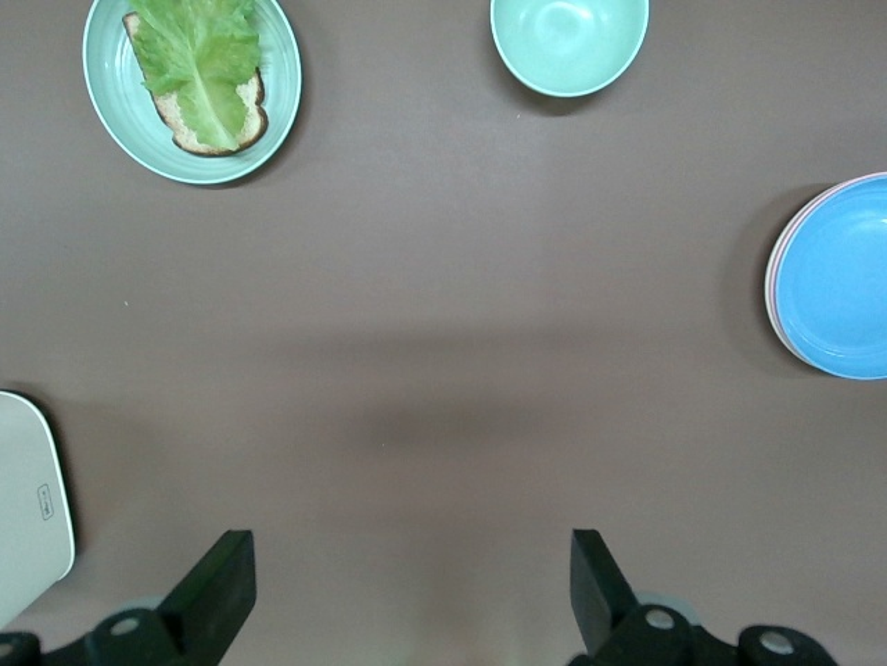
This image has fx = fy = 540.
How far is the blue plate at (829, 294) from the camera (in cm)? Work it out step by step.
Physical size: about 17.6 cm
Opposite edges: (830, 194), (830, 372)
Size in the image = 372 - 194 = 178 px
Distance from the camera = focal length * physical size / size in the image = 540 * 17.6 / 178 = 53.4 cm
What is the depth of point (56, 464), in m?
0.58
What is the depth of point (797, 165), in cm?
52.3
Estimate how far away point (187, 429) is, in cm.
58.7
